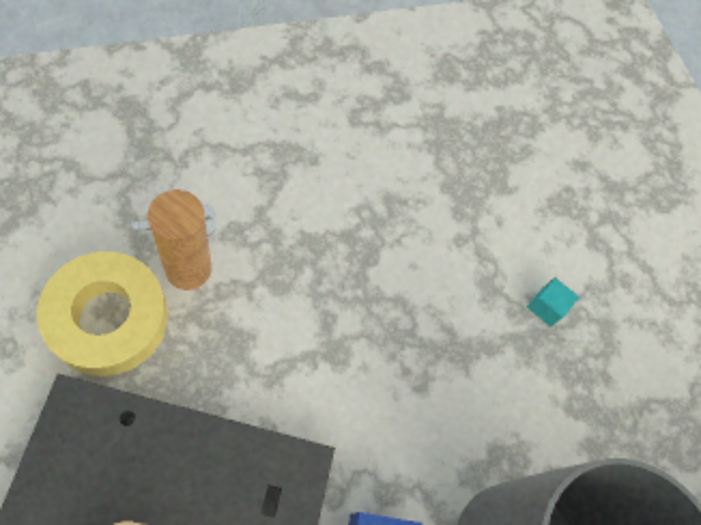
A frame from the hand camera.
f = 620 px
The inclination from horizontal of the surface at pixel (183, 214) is 0°.
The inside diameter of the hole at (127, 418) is 0.8 cm.
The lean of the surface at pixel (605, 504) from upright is 1°.
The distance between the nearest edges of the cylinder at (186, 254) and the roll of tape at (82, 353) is 0.7 cm.
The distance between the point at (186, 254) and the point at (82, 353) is 7.7 cm.
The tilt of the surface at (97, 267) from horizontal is 0°.
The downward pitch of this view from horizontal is 65°.
